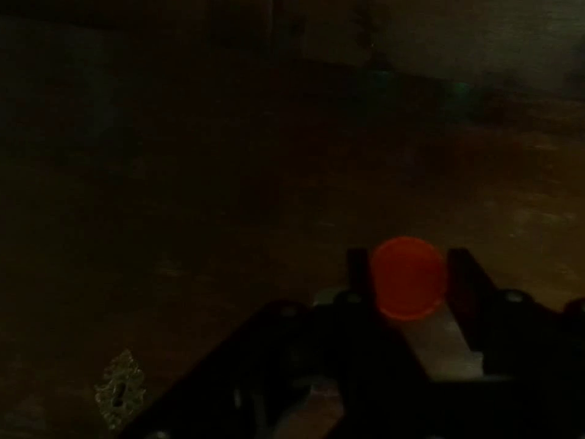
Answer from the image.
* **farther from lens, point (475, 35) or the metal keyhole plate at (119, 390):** point (475, 35)
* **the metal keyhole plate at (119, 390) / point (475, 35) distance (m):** 0.486
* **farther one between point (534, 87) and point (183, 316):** point (534, 87)
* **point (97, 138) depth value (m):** 0.394
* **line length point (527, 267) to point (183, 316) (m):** 0.276
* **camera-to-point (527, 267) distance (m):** 0.344
